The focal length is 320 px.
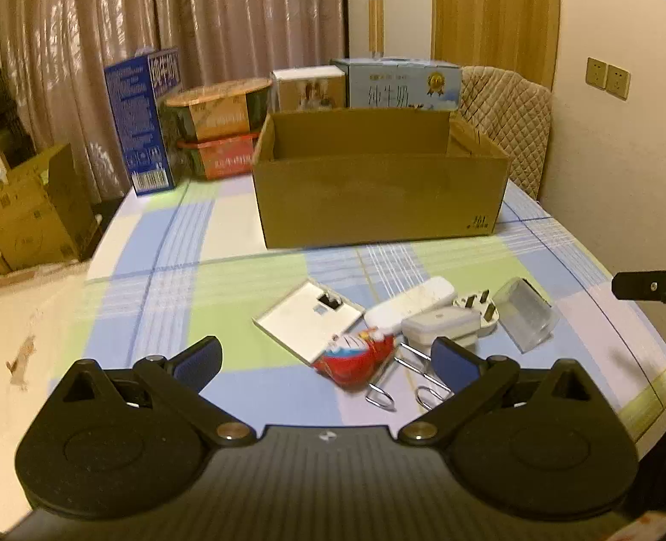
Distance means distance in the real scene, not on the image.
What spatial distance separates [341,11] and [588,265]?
1.455m

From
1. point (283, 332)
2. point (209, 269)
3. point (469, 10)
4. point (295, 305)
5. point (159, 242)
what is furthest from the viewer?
point (469, 10)

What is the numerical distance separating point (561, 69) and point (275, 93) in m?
0.946

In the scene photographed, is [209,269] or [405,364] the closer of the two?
[405,364]

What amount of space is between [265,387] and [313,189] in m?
0.227

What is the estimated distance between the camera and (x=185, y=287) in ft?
1.245

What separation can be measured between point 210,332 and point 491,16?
999 mm

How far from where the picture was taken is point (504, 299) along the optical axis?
0.321 metres

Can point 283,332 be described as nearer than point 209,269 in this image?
Yes

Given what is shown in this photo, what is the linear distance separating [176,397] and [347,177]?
0.327 m

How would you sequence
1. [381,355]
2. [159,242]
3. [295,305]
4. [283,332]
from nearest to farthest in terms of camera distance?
[381,355] < [283,332] < [295,305] < [159,242]

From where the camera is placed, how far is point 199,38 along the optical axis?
3.498ft

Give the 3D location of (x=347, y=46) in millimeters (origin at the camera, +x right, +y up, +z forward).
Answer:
(76, 1070, 1252)

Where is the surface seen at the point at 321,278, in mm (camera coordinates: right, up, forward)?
(-14, -10, 392)

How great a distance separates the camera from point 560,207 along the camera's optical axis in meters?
0.900

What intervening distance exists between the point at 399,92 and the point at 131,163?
0.556 metres

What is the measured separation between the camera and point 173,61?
1.711 ft

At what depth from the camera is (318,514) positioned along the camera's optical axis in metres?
0.040

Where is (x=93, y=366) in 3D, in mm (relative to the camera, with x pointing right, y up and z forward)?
(-72, -30, 73)

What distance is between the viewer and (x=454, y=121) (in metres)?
0.497

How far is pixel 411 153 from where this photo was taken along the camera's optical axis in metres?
0.562

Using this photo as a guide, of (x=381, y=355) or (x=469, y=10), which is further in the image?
(x=469, y=10)

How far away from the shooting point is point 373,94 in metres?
0.564
